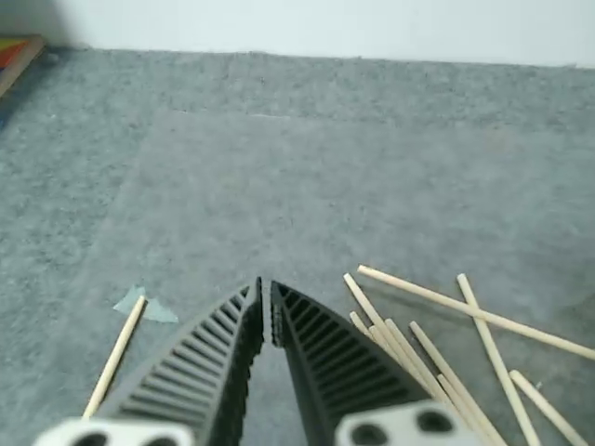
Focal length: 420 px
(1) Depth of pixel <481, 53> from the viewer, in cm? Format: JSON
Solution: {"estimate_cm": 43.1}
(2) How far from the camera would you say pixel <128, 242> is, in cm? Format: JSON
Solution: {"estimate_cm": 30.2}
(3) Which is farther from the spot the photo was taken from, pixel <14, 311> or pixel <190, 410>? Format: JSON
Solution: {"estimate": "pixel <14, 311>"}
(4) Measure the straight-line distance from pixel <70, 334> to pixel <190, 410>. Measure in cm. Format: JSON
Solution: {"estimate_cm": 22.0}
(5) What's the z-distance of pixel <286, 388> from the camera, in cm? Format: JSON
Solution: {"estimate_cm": 23.9}
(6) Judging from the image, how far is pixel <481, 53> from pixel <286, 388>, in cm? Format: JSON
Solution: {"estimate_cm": 38.3}
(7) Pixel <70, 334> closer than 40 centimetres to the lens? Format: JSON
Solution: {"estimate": true}
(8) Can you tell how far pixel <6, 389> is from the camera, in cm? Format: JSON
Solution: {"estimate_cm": 24.1}
